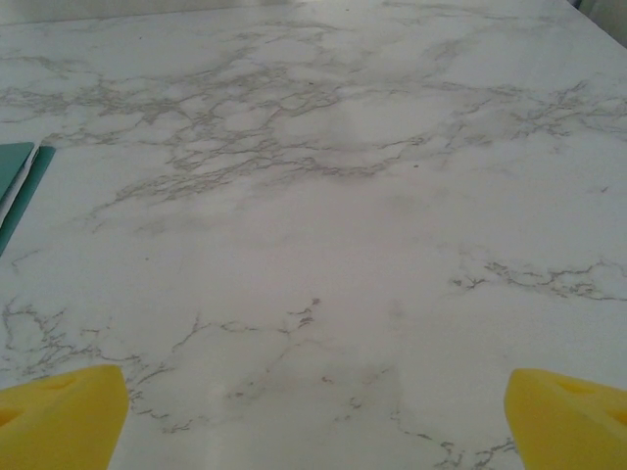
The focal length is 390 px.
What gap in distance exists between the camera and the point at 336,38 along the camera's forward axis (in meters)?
0.334

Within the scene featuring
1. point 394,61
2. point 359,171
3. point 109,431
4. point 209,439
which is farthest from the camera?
point 394,61

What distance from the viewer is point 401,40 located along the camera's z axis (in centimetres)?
32.7

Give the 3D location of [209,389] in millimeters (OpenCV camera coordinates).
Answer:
(-41, 60, 152)

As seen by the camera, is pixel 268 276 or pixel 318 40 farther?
pixel 318 40

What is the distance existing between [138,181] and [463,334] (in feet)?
0.644

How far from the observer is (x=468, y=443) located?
137mm

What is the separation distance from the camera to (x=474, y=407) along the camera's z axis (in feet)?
0.472

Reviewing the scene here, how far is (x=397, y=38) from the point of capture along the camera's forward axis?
329 millimetres

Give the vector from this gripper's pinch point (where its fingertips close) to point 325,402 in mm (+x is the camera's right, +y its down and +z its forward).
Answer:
(4, 27, 54)

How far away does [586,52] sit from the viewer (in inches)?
11.91

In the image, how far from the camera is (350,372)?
0.154 meters

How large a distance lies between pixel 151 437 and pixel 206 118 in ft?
0.659

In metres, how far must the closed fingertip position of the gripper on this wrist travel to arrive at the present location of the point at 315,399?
0.061

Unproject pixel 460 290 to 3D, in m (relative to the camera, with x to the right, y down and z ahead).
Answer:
(0.067, 0.024, 0.175)

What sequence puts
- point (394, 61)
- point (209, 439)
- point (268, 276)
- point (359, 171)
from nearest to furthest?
1. point (209, 439)
2. point (268, 276)
3. point (359, 171)
4. point (394, 61)

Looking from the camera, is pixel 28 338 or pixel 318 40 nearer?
pixel 28 338

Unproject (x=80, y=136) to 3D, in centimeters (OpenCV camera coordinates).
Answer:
(-15.8, -6.9, 26.0)

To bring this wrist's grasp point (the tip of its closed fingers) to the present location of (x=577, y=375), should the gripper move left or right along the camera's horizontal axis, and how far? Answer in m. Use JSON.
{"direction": "right", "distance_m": 0.103}

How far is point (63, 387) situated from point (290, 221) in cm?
13.8

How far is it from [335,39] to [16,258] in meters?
0.286

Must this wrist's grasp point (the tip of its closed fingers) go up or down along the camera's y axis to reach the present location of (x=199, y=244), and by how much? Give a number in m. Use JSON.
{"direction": "up", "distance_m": 0.033}

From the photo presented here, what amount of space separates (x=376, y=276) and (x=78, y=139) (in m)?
0.221

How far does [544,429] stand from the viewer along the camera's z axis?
3.11 inches

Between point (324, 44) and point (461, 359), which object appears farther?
point (324, 44)

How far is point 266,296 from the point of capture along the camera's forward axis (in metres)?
0.178

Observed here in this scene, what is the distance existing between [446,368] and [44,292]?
187 mm
